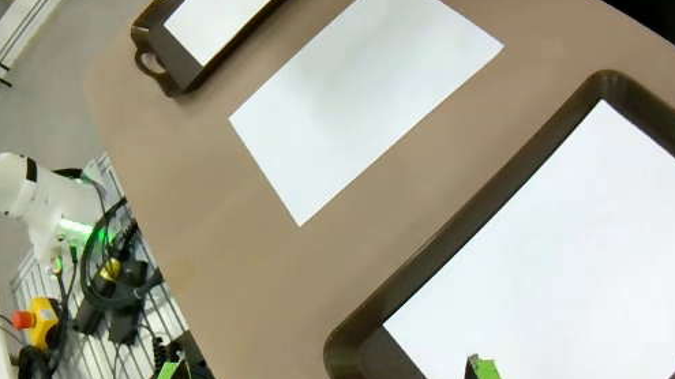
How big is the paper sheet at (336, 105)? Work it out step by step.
Physical size ≈ 29.3 cm
Edge pixels: (263, 170), (448, 8)
Size in the image = sqrt((448 - 263)^2 + (170 - 8)^2) = 246 px
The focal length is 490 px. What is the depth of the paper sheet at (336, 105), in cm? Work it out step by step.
Distance = focal length * physical size / size in the image = 490 * 29.3 / 246 = 58.4 cm
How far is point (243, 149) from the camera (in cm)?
60.9
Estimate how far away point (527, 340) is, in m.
0.378
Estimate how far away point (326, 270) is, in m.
0.497
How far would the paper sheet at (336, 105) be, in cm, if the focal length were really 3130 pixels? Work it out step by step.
Distance = focal length * physical size / size in the image = 3130 * 29.3 / 246 = 372.8 cm
